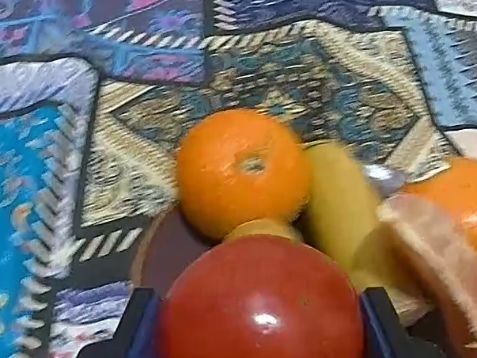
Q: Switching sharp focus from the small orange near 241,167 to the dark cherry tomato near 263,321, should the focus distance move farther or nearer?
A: nearer
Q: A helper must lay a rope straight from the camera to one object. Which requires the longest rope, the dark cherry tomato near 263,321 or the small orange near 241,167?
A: the small orange
